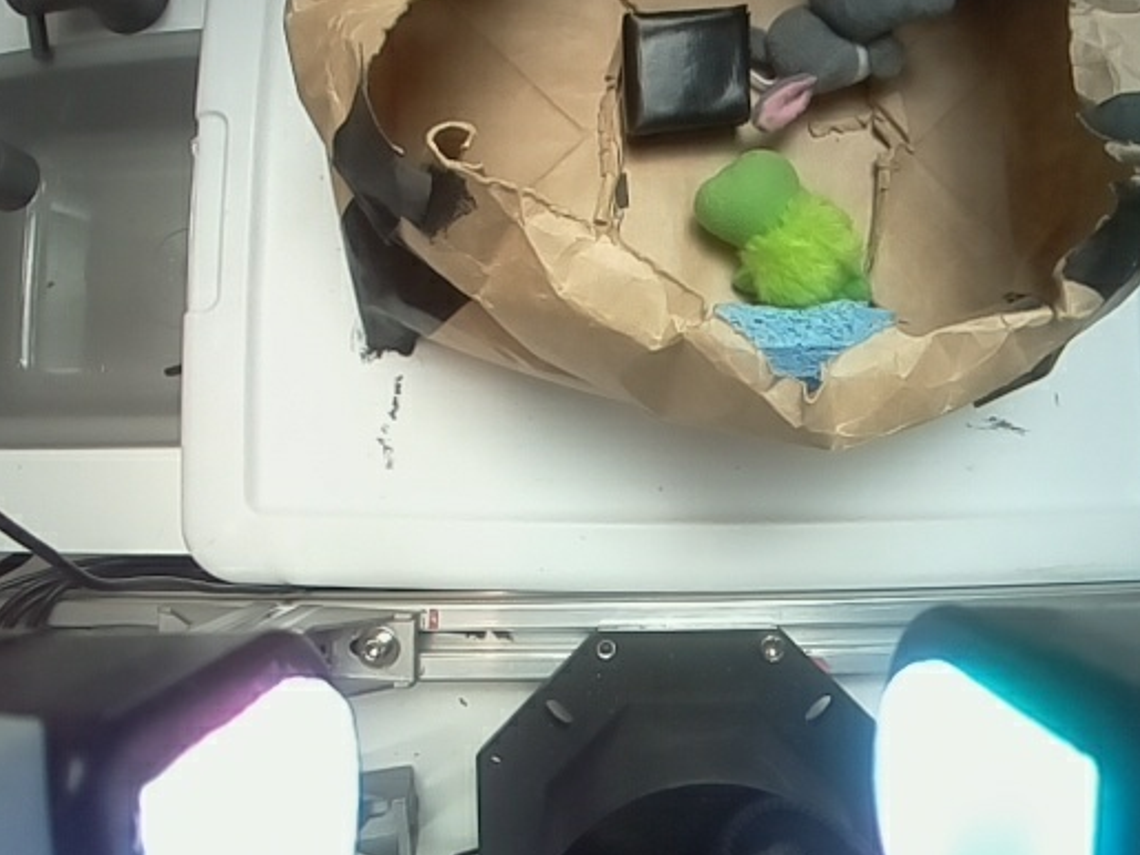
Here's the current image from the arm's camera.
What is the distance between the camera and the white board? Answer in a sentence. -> The white board sits about 28.8 centimetres away.
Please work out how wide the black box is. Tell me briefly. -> The black box: about 4.8 centimetres.
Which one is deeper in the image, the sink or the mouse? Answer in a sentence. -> The sink is more distant.
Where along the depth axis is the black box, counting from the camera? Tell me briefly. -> 26.8 centimetres.
